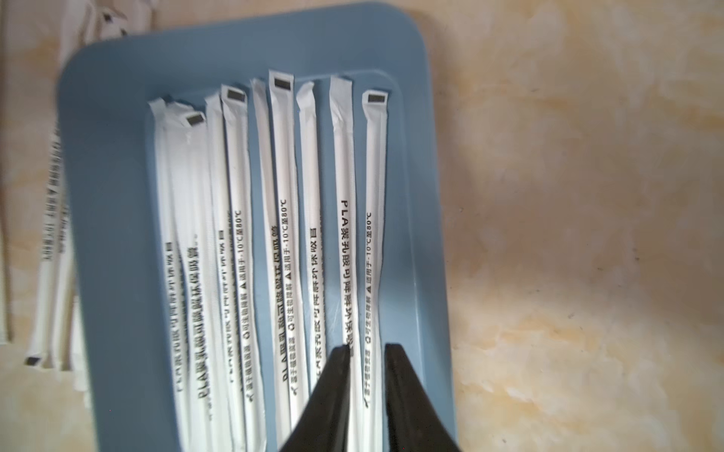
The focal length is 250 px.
- The spot at pixel (378, 342) and the spot at pixel (616, 343): distance? Answer in metres.
- 0.148 m
- Now find how far the spot at pixel (235, 248) is from the spot at pixel (473, 172). Answer in metres.
- 0.156 m
- what's the real distance the spot at pixel (188, 215) to the spot at pixel (603, 224)
Answer in metres.
- 0.261 m
